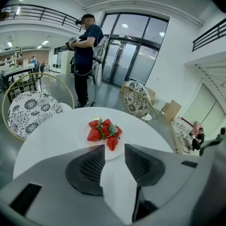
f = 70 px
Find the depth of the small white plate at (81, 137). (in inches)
6.3 inches.

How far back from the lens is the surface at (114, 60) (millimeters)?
2966 millimeters.

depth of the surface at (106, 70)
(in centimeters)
336.9 centimeters.

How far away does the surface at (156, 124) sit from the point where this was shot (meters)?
1.748 meters.

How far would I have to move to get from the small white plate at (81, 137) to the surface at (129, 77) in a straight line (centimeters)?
361.1 centimeters.

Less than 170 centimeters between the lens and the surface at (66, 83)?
Nope.

